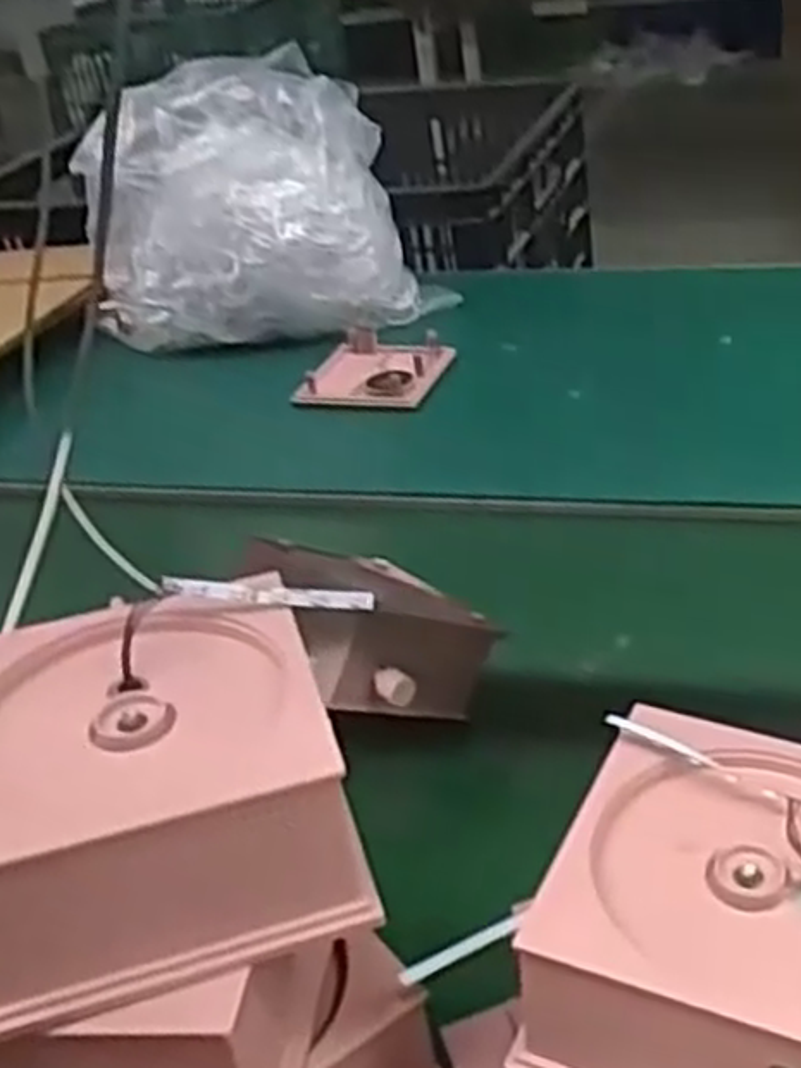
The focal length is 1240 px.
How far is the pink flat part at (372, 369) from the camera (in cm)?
103.9
